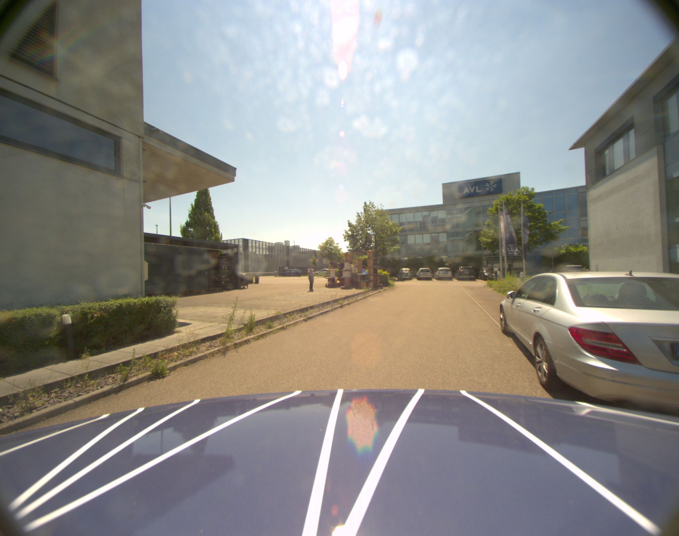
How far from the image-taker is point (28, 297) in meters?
4.26

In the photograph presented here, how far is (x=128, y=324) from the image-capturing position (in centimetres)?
458

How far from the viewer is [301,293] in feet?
50.8

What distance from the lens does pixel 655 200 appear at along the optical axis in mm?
9622

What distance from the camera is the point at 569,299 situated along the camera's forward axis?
9.19ft

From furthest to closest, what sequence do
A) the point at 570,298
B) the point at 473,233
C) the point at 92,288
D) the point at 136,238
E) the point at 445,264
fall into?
the point at 473,233 > the point at 445,264 > the point at 136,238 > the point at 92,288 > the point at 570,298

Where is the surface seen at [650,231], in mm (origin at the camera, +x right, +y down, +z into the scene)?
(12886, -1645, 9936)

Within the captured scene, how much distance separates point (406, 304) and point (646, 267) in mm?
10148

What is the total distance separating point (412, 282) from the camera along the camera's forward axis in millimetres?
26386

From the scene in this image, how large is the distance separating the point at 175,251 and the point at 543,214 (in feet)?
114

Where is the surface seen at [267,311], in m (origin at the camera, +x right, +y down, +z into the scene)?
(-2.74, 1.54, 8.92)

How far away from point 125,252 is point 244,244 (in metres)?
53.5

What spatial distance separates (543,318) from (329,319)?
6.07 m

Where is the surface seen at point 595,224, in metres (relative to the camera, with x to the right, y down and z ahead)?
(14.75, -2.67, 13.79)

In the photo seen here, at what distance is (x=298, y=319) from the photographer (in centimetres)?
780

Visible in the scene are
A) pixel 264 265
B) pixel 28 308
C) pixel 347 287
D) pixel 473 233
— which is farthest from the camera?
pixel 264 265

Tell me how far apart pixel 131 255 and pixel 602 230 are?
2095cm

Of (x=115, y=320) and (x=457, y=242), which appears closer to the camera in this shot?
(x=115, y=320)

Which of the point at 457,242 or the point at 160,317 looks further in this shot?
the point at 457,242

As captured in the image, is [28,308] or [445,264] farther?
[445,264]

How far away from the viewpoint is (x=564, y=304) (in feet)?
9.58

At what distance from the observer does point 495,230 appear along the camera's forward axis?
27119 millimetres

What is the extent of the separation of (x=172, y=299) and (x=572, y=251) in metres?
39.6
